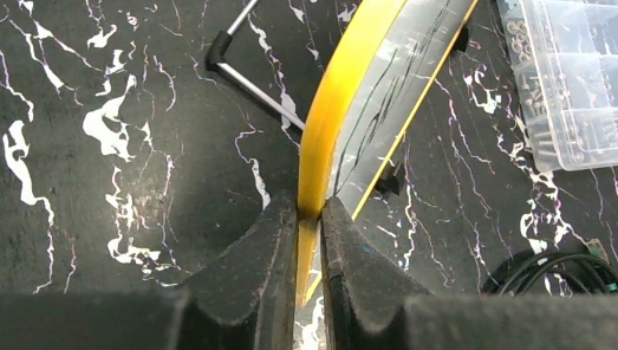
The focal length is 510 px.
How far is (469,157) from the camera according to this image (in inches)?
16.89

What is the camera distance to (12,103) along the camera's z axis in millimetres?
310

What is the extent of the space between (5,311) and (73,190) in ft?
1.010

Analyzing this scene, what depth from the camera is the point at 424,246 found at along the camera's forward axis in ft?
1.306

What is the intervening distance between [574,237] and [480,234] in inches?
4.13

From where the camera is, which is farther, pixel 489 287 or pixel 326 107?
pixel 489 287

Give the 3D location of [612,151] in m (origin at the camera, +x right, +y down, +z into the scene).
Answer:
(0.271, -0.021, 0.448)

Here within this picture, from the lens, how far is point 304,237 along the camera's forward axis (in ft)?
0.440

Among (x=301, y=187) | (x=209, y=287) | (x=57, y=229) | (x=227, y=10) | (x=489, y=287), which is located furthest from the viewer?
(x=489, y=287)

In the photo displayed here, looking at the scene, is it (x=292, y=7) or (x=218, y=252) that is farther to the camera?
(x=292, y=7)

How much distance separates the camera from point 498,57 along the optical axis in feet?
1.517

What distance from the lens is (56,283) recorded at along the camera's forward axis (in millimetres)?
303

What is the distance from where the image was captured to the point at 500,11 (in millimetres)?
472

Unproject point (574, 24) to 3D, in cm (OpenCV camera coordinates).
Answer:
(24.5, -13.9, 45.7)

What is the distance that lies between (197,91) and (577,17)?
355 millimetres

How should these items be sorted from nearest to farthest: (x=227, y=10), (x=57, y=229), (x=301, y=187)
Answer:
(x=301, y=187)
(x=57, y=229)
(x=227, y=10)

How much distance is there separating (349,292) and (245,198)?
0.280 metres

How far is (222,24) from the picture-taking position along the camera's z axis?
36.9 centimetres

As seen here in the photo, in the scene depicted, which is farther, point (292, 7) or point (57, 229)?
point (292, 7)

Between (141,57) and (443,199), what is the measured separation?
0.253 meters

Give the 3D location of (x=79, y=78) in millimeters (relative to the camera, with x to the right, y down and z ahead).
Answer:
(-148, -62, 327)

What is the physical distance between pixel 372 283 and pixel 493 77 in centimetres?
41.8

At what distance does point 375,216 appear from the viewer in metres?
0.387
